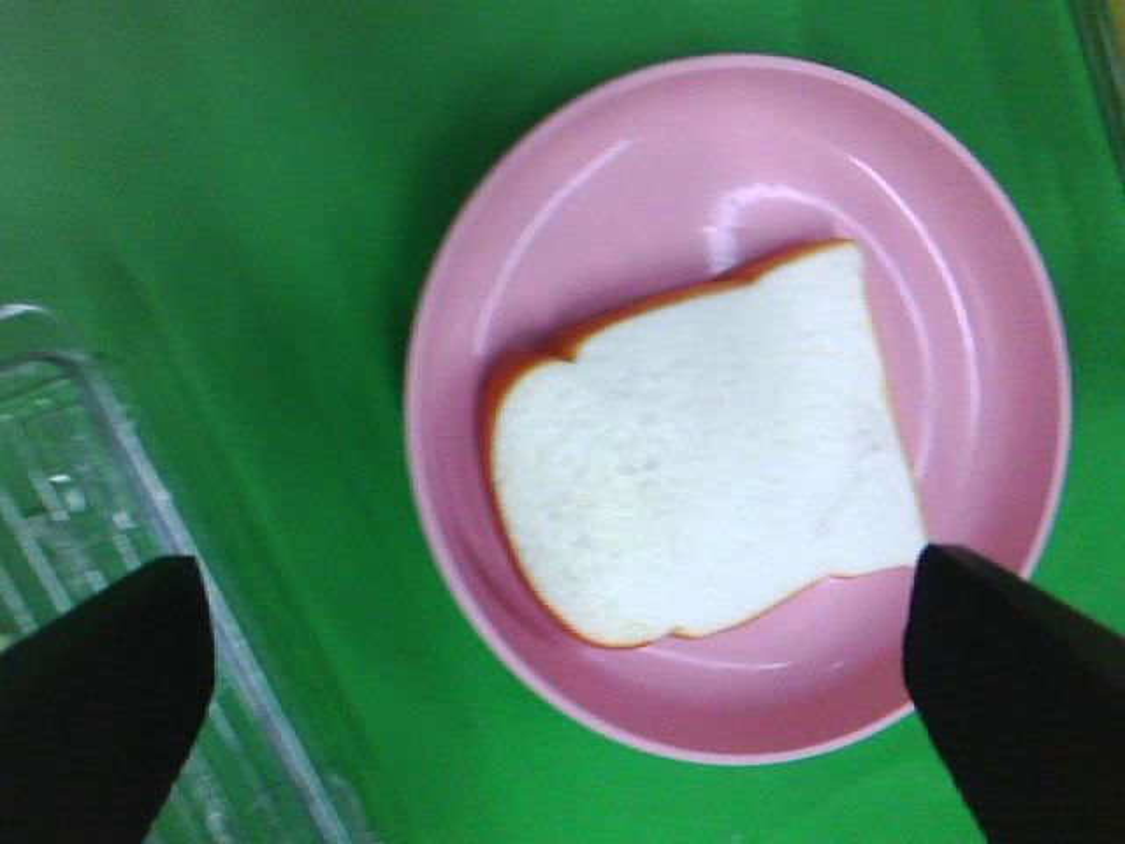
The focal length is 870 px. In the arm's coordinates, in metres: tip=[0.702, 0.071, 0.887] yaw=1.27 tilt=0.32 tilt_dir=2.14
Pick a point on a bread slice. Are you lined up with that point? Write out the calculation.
Bread slice: pixel (696, 461)
Where the gripper would land: (450, 436)
Gap right in the picture ≈ 0.072 m
Gap up in the picture ≈ -0.007 m
Picture right, in the arm's axes = (cos(yaw), sin(yaw)) = (cos(1.27), sin(1.27)) = (0.296, 0.955)
Picture up, in the arm's axes = (-sin(yaw), cos(yaw)) = (-0.955, 0.296)
Move = gap right × picture right + gap up × picture up = 0.072 × (0.296, 0.955) + (-0.007) × (-0.955, 0.296) = (0.028, 0.067) m
Target = tip + move = (0.702, 0.071) + (0.028, 0.067) = (0.730, 0.138) m
Distance to move = √(0.028² + 0.067²) = 0.073 m
Lined up (within 0.02 m)? 0.073 ≥ 0.02, so no
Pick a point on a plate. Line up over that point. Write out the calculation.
Plate: pixel (700, 166)
Where the gripper would land: (450, 436)
Gap right in the picture ≈ 0.077 m
Gap up in the picture ≈ 0.082 m
Picture right, in the arm's axes = (cos(yaw), sin(yaw)) = (cos(1.27), sin(1.27)) = (0.296, 0.955)
Picture up, in the arm's axes = (-sin(yaw), cos(yaw)) = (-0.955, 0.296)
Move = gap right × picture right + gap up × picture up = 0.077 × (0.296, 0.955) + 0.082 × (-0.955, 0.296) = (-0.056, 0.098) m
Target = tip + move = (0.702, 0.071) + (-0.056, 0.098) = (0.646, 0.169) m
Distance to move = √((-0.056)² + 0.098²) = 0.113 m
Lined up before the move (within 0.02 m)? 0.113 ≥ 0.02, so no
